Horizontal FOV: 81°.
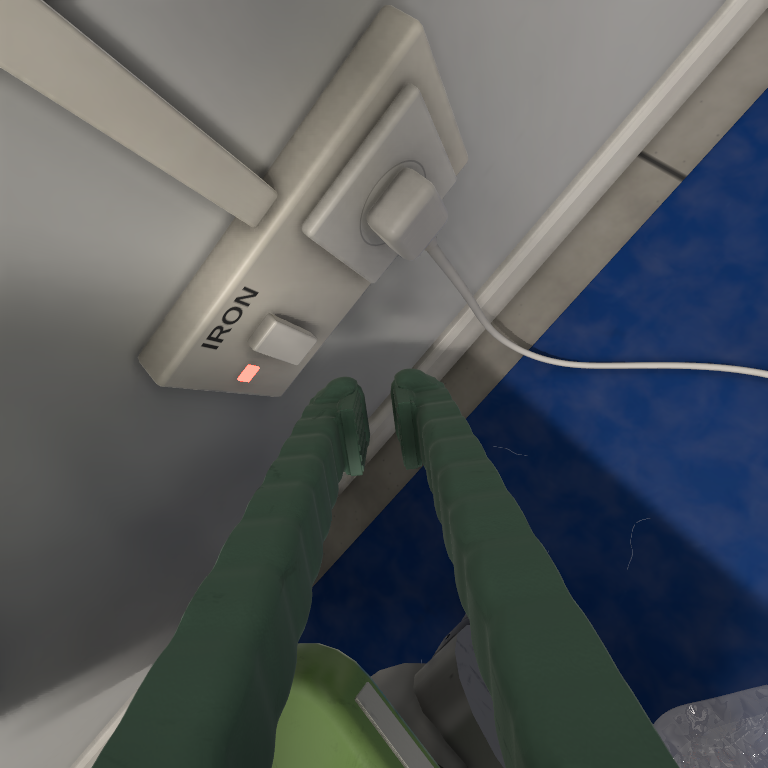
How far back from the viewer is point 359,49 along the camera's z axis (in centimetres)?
20.0

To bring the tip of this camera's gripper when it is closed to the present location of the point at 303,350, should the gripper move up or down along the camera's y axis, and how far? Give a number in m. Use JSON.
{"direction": "up", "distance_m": 0.036}

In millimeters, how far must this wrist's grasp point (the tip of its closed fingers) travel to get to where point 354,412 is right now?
39

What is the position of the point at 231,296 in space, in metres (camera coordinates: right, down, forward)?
(-0.075, -0.043, 0.221)

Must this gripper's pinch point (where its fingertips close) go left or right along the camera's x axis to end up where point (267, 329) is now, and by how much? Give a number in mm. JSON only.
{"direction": "left", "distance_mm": 63}

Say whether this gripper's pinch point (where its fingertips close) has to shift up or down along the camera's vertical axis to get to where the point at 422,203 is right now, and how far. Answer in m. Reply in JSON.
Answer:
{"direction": "up", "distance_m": 0.106}

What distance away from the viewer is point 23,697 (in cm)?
42.8

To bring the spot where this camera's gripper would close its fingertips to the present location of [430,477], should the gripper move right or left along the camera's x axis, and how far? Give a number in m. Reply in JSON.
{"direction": "right", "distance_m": 0.019}

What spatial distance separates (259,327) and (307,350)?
0.04 meters

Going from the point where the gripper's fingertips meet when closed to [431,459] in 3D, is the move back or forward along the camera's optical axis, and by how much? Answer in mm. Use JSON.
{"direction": "back", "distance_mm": 83}

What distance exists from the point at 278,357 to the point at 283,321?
0.076ft

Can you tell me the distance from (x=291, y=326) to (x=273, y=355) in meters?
0.02

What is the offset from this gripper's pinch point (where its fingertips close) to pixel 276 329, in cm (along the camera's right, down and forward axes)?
(-5.8, -4.6, 1.7)

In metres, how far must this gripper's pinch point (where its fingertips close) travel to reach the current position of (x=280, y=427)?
0.21

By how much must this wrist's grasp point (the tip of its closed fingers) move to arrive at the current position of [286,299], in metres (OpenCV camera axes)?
(-0.053, -0.063, 0.021)

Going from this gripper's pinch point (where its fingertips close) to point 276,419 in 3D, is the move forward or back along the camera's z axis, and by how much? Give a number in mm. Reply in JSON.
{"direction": "forward", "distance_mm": 171}

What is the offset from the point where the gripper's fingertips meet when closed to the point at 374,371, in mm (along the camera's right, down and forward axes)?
(-8, -29, 259)

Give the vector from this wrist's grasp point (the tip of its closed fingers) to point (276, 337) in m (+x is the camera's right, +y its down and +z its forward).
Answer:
(-0.059, -0.042, 0.021)

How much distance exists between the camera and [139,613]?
49.1 centimetres

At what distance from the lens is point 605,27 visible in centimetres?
34.4
